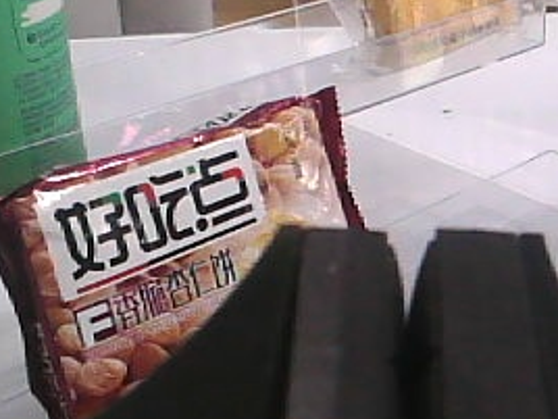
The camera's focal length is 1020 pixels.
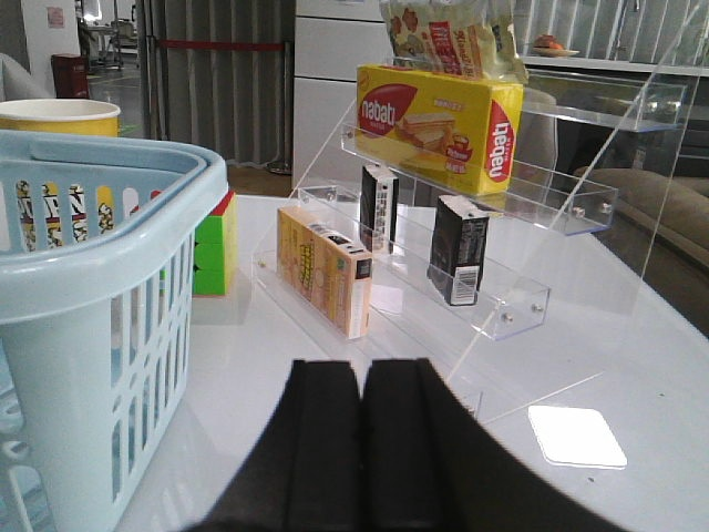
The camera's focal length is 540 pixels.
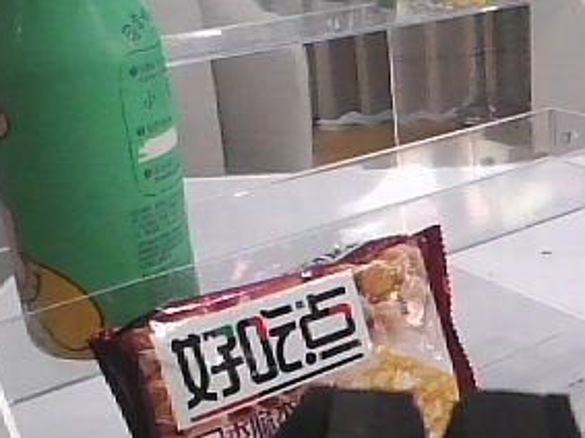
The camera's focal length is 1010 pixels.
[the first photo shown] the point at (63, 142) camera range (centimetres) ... 38.6
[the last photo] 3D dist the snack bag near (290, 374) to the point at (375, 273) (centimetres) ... 5.2
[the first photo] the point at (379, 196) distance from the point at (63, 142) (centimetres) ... 26.1
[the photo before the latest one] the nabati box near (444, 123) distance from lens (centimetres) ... 47.5
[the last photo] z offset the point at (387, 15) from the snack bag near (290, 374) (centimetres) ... 13.3
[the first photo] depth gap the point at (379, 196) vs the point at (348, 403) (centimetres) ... 52.0
